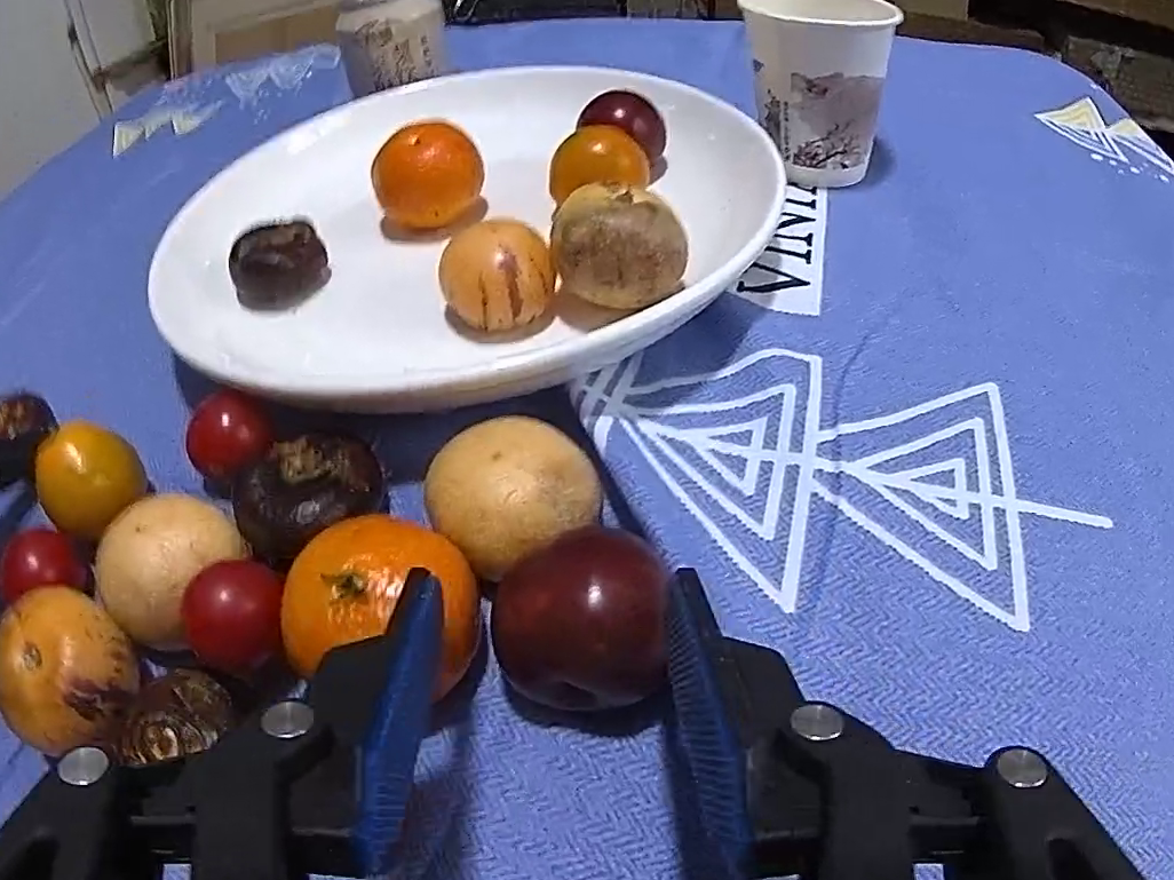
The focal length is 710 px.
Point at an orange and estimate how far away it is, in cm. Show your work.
Location: (427, 168)
Opposite edges: (381, 204), (473, 143)
Apparent size = sqrt((473 - 381)^2 + (204 - 143)^2) = 110 px
Physical size ≈ 4.4 cm
Depth = focal length * physical size / apparent size = 710 * 4.4 / 110 = 28.4 cm
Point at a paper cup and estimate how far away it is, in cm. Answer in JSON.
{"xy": [822, 45], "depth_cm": 24.5}
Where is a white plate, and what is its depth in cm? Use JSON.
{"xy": [377, 339], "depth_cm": 23.9}
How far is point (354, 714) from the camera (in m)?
0.081
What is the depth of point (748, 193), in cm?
25.1
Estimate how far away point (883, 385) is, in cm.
20.3
